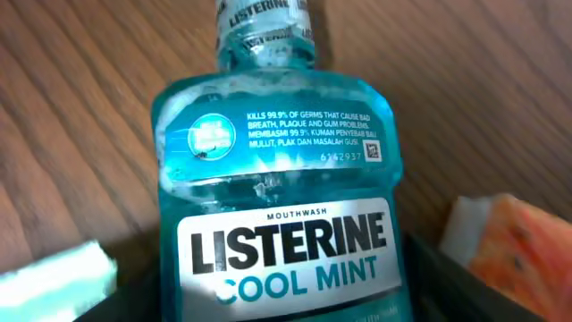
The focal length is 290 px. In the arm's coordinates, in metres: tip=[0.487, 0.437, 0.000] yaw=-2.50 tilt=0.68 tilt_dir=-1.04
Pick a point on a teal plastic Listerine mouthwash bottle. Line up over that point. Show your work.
Teal plastic Listerine mouthwash bottle: at (281, 168)
Where the gripper would land: (282, 266)
Error right in the picture ~ -0.004 m
Error up in the picture ~ 0.025 m
Picture right, in the arm's axes = (cos(yaw), sin(yaw)) = (cos(-2.50), sin(-2.50)) = (-0.801, -0.598)
Picture up, in the arm's axes = (-sin(yaw), cos(yaw)) = (0.598, -0.801)
Move = error right * picture right + error up * picture up = -0.004 * (-0.801, -0.598) + 0.025 * (0.598, -0.801) = (0.018, -0.018) m
Target = tip + move = (0.487, 0.437) + (0.018, -0.018) = (0.505, 0.419) m
Length of the move = sqrt(0.018**2 + (-0.018)**2) = 0.025 m
Lined up before moving (within 0.02 m)? 0.025 >= 0.02, so no
